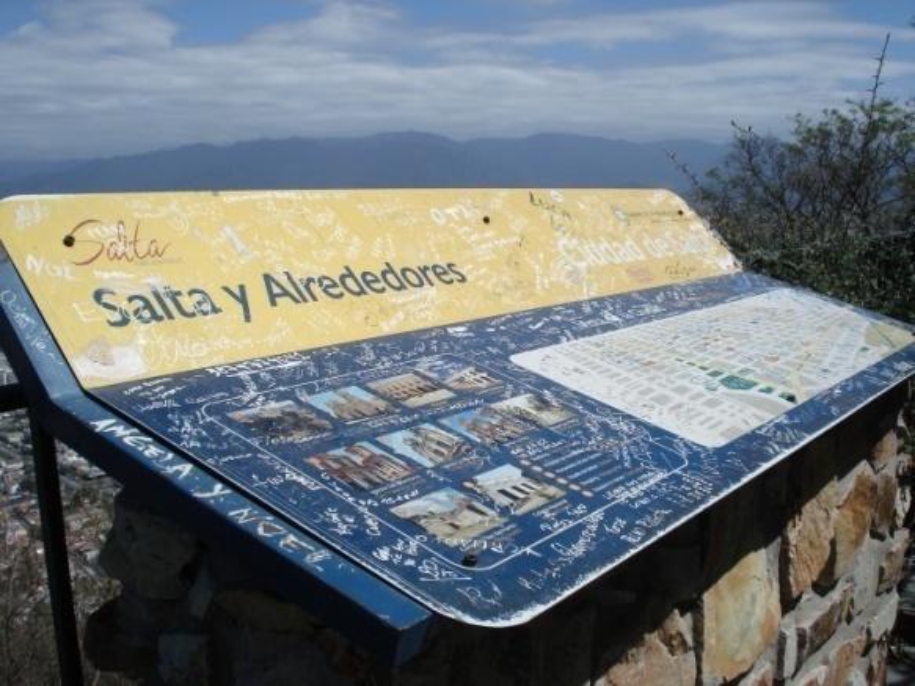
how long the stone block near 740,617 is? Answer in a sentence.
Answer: It comes to about 21 centimeters.
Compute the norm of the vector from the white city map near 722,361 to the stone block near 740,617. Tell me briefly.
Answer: Somewhere around 40 centimeters.
